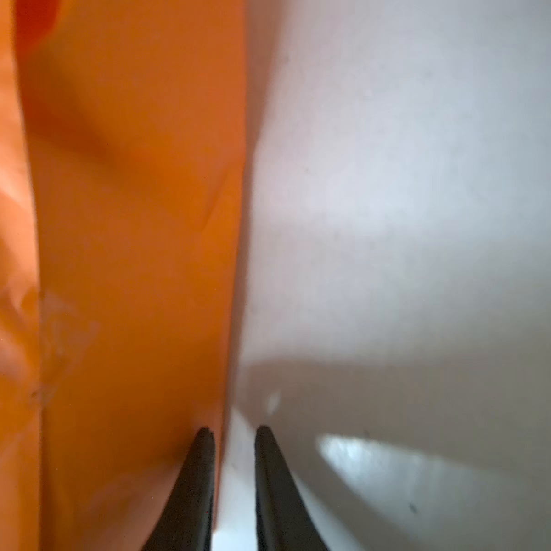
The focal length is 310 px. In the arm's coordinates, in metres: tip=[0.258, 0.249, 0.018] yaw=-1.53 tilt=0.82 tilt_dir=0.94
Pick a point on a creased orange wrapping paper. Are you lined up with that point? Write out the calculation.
Creased orange wrapping paper: pixel (37, 265)
Going straight down, the gripper lands at: (257, 429)
Gap right in the picture ≈ -0.010 m
Gap up in the picture ≈ 0.050 m
Picture right, in the arm's axes = (cos(yaw), sin(yaw)) = (cos(-1.53), sin(-1.53)) = (0.041, -0.999)
Picture up, in the arm's axes = (-sin(yaw), cos(yaw)) = (0.999, 0.041)
Move = gap right × picture right + gap up × picture up = -0.010 × (0.041, -0.999) + 0.050 × (0.999, 0.041) = (0.050, 0.012) m
Target = tip + move = (0.258, 0.249) + (0.050, 0.012) = (0.308, 0.261) m
Length of the move = √(0.050² + 0.012²) = 0.051 m
Lined up (within 0.02 m)? 0.051 ≥ 0.02, so no
